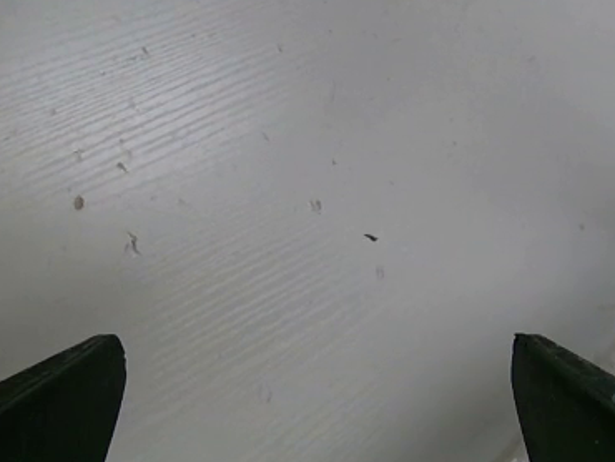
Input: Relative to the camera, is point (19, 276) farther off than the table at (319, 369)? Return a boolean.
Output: false
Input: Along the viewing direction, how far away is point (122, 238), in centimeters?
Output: 27.8 cm
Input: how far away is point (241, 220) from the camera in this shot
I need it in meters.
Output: 0.302 m
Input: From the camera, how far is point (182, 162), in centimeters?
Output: 29.7 cm
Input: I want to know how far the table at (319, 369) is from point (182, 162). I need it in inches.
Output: 4.5 in
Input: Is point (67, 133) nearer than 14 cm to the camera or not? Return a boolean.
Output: false
